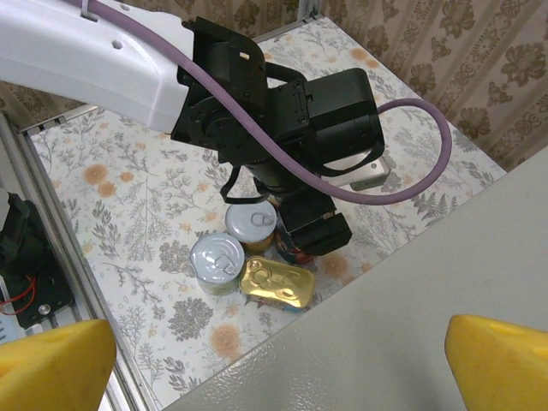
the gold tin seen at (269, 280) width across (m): 0.052
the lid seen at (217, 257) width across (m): 0.073
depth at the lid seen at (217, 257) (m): 0.456
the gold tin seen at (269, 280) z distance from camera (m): 0.457
